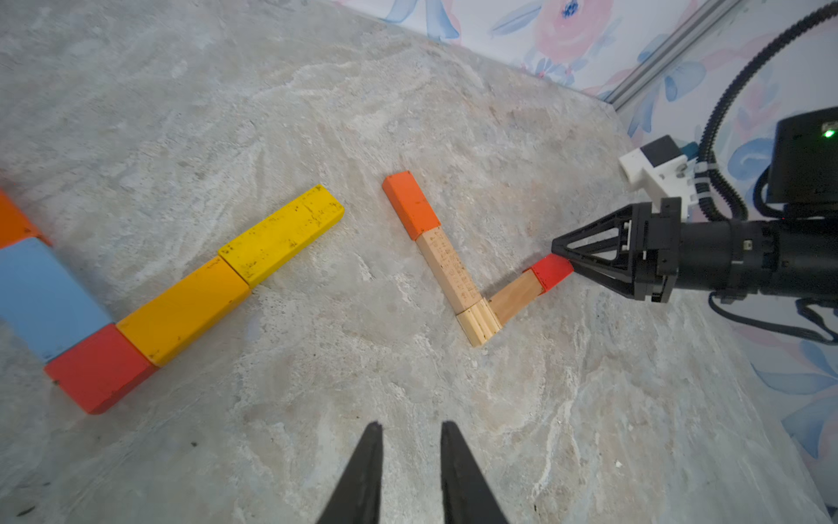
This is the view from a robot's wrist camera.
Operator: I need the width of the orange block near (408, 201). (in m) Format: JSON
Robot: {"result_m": 0.031}
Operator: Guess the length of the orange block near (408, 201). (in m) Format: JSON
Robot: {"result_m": 0.059}
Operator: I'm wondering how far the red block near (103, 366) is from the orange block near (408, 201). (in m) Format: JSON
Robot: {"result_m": 0.222}
